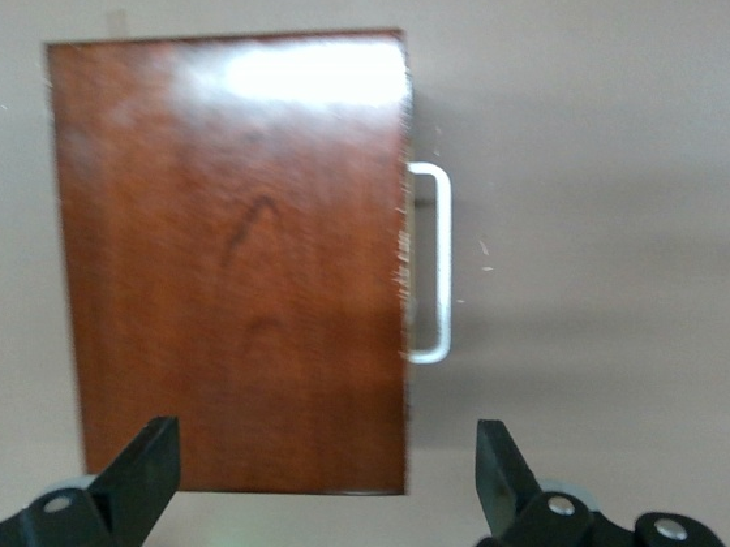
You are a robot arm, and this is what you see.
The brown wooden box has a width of 255 millimetres.
